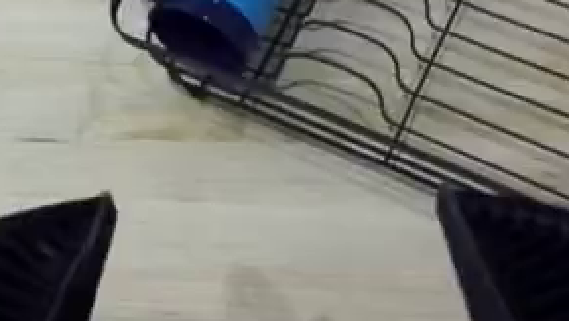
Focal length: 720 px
Q1. At what distance from the camera does the surface at <394, 316> appear? Round it. Say it as you would aloud.
A1. forty-six centimetres

Q2. Please compute the straight-line distance between the surface at <371, 174> and the surface at <282, 304>. Round it. Say it as you would aloud.
A2. eleven centimetres

Q3. Please report the distance between the lens and the surface at <463, 142>. Round it. Say it as you would aloud.
A3. fifty centimetres

Q4. How far away does the surface at <205, 241> sit from the point where this was shot? Round it. Say it as you would aloud.
A4. forty-nine centimetres

Q5. Depth to the surface at <371, 174>, please. Round it. Say it as you would aloud.
A5. fifty centimetres

Q6. the depth at the surface at <422, 75>? Round it. Say it as you would aloud.
A6. fifty-two centimetres

